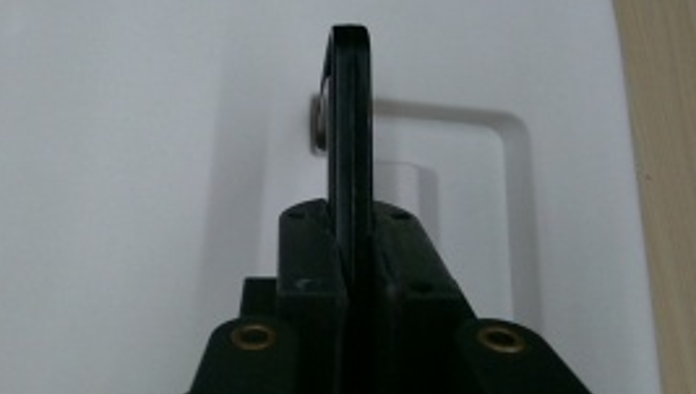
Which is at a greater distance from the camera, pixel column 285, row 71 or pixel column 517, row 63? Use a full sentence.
Between pixel column 285, row 71 and pixel column 517, row 63, the more distant from the lens is pixel column 517, row 63.
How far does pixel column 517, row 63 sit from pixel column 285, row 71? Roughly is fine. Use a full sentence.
The Euclidean distance from pixel column 285, row 71 to pixel column 517, row 63 measures 6cm.
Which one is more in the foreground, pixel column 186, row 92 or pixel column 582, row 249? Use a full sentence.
Checking pixel column 186, row 92 against pixel column 582, row 249, the one with less depth is pixel column 186, row 92.
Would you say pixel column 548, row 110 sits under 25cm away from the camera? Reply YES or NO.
YES
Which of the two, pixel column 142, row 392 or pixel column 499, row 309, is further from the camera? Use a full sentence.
Checking pixel column 142, row 392 against pixel column 499, row 309, the farther from the camera turns out to be pixel column 499, row 309.
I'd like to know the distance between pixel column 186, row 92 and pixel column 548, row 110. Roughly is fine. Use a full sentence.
The estimated distance from pixel column 548, row 110 to pixel column 186, row 92 is 10cm.
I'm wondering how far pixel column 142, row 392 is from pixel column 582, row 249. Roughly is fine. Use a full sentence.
Pixel column 582, row 249 and pixel column 142, row 392 sit about 11cm from each other.
